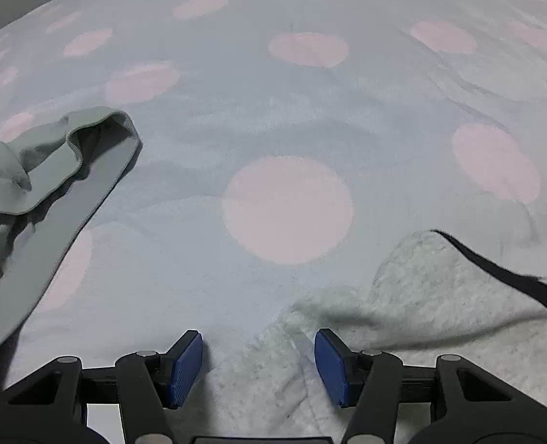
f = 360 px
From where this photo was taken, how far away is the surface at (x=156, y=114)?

It's about 9.3 inches away.

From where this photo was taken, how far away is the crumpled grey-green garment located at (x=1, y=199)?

It's about 7.0 inches away.

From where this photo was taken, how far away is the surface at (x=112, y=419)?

It's about 4.9 inches away.

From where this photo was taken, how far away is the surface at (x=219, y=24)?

It's about 12.4 inches away.

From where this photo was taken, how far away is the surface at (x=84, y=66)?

It's about 12.2 inches away.

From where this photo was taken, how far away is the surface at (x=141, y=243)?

It's about 6.9 inches away.

